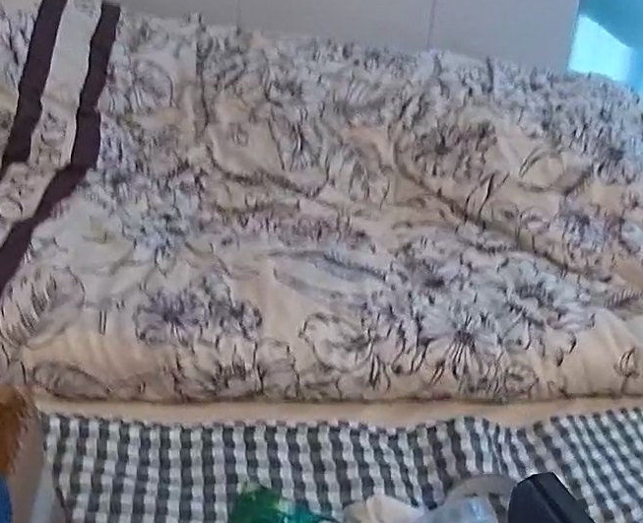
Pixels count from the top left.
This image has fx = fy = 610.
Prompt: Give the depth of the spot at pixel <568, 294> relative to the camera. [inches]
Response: ~24.1 inches

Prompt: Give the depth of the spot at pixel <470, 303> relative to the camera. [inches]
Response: ~23.5 inches

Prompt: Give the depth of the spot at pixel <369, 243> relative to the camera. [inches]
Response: ~26.7 inches

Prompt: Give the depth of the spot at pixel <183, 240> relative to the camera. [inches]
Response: ~26.3 inches

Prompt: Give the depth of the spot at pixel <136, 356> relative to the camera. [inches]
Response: ~20.3 inches

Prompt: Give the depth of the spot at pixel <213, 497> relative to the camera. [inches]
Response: ~17.5 inches

